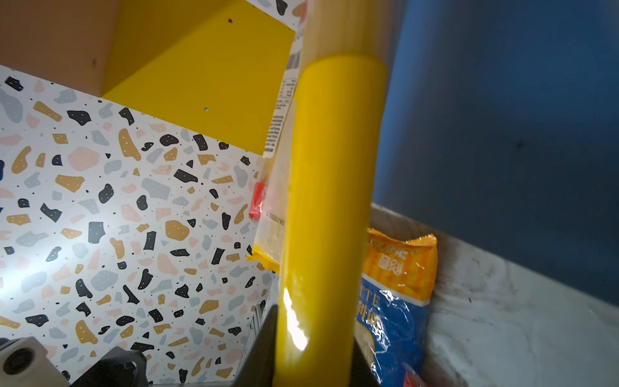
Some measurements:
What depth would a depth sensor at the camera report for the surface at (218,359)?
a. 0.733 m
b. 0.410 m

a

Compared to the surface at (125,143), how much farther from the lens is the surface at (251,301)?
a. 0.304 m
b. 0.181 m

b

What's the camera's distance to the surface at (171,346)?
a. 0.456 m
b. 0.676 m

b

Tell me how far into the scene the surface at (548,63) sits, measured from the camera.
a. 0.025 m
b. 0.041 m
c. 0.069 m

c

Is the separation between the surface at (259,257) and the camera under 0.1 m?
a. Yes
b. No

b

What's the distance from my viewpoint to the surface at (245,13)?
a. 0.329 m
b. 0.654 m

a

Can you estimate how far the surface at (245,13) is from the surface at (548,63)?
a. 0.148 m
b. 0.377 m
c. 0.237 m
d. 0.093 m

b

